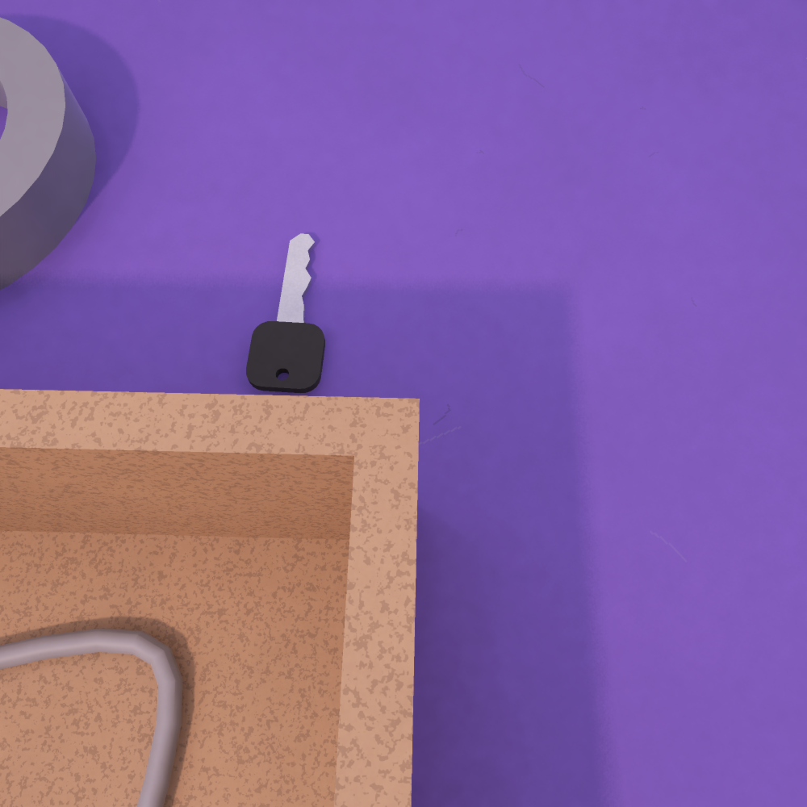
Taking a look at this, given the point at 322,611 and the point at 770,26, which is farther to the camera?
the point at 770,26

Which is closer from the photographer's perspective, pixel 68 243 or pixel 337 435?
pixel 337 435

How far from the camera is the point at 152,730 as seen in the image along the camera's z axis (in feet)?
0.57

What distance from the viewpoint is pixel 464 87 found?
25.9 cm

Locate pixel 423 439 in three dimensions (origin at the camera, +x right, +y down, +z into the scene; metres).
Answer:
(0.006, 0.011, 0.205)

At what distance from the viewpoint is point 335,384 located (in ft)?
0.70

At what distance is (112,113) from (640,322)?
20.2 cm

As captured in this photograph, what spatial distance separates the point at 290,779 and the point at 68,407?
104mm

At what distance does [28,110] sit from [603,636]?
0.777 ft

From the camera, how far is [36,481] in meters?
0.15

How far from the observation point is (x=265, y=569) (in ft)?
0.62

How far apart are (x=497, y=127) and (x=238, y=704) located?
205mm

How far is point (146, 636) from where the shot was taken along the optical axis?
17.7 centimetres

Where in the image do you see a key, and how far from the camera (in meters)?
[289, 333], 0.216 meters

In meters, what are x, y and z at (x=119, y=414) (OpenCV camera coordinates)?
(-0.052, 0.002, 0.128)

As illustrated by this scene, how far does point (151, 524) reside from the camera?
0.18 meters

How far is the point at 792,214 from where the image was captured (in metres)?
0.24
